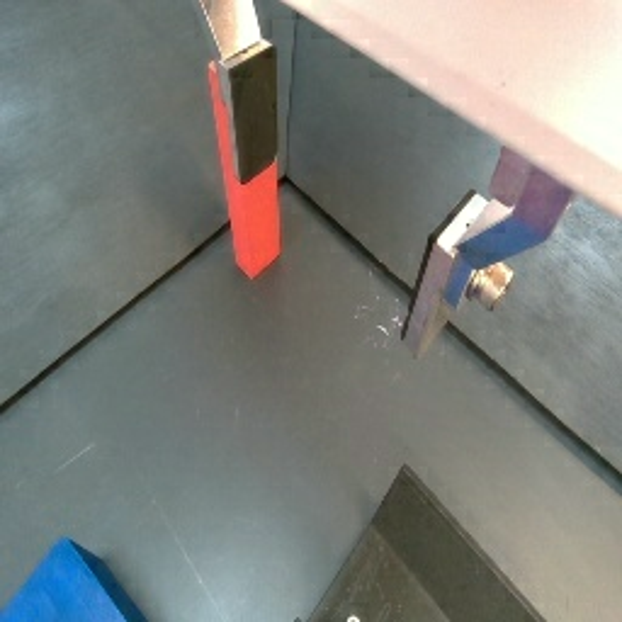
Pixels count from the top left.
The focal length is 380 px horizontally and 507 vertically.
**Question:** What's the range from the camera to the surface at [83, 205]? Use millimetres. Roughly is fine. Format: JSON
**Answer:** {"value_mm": 326}

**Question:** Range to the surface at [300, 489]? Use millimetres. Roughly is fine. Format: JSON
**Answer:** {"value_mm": 279}

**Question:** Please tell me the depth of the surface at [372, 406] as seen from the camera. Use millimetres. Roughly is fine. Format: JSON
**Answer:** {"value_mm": 309}

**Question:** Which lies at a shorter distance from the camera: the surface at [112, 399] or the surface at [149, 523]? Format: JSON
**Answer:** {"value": "surface at [149, 523]"}

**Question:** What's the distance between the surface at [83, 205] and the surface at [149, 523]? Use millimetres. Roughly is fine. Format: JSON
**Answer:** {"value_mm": 207}

